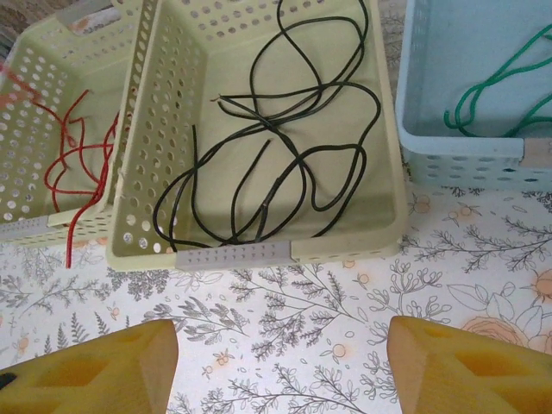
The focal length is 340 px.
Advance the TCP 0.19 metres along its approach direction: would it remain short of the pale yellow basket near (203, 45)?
yes
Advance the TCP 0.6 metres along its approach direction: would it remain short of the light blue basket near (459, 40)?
no
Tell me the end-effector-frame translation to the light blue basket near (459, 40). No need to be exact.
right 16 centimetres, up 8 centimetres and forward 25 centimetres
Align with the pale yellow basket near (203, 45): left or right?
left
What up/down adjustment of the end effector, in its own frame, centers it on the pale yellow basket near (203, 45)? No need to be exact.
up 8 centimetres
